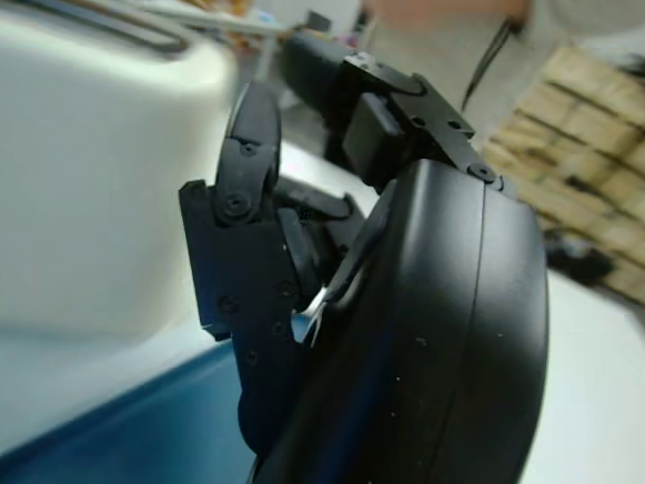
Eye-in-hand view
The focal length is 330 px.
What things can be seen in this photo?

A black robotic gripper, a large rounded white object, a flat blue surface, a white tabletop and a stack of tan blocks or boxes.

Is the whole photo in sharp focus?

No, the black gripper is fairly clear, but the surroundings are blurry.

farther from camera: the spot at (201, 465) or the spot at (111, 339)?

the spot at (111, 339)

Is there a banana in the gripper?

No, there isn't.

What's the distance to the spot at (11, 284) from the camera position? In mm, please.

159 mm

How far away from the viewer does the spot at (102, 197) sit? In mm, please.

134 mm

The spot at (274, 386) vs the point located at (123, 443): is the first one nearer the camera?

yes

